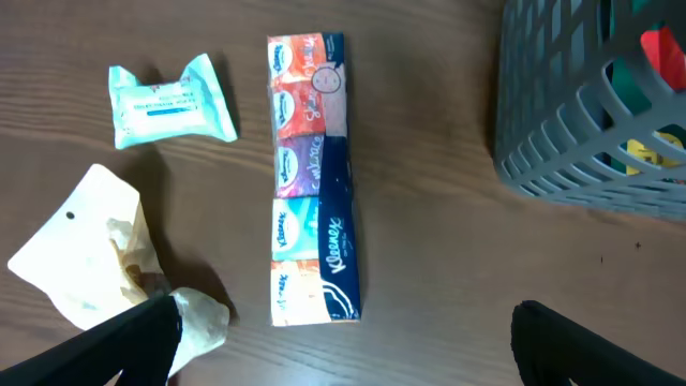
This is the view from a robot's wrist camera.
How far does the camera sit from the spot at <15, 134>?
15.1 inches.
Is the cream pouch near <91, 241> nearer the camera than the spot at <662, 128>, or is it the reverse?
The spot at <662, 128>.
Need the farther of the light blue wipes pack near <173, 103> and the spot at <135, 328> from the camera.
The light blue wipes pack near <173, 103>.
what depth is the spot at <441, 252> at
13.5 inches.
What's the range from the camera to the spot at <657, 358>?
12.5 inches.
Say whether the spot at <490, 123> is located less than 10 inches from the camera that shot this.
No.
